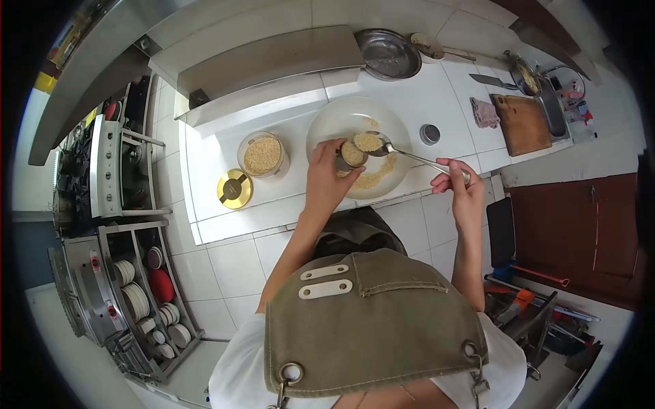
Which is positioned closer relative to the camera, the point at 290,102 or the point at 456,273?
the point at 456,273

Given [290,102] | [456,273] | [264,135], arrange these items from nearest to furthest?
[456,273] < [264,135] < [290,102]

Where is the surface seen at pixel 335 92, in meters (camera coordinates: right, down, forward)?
(0.008, -0.275, 0.469)

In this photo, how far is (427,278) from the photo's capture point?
0.750 ft

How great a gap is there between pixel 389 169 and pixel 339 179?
162 millimetres

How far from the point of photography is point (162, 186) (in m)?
1.27

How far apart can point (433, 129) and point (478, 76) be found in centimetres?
37.8

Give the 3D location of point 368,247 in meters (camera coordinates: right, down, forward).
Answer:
(0.077, 0.097, 0.438)

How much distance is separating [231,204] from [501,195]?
2022 mm

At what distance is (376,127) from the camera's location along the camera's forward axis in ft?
1.52

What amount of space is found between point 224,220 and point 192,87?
0.43 meters

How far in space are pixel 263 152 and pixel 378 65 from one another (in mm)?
393

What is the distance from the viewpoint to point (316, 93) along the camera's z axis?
459 mm

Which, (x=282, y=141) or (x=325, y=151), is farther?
(x=282, y=141)

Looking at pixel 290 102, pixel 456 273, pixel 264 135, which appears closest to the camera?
pixel 456 273

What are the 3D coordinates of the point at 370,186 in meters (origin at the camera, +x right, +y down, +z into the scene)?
(0.086, -0.035, 0.458)

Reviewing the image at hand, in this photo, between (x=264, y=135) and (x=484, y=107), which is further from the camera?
(x=484, y=107)

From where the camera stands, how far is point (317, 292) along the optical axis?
22.9cm

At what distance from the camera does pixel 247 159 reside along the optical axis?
1.270 feet

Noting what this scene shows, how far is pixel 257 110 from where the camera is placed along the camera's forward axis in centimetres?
45.1

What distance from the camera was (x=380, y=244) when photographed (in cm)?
44.0

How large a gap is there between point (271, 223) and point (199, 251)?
1.21m

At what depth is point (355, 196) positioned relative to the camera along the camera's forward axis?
460 mm
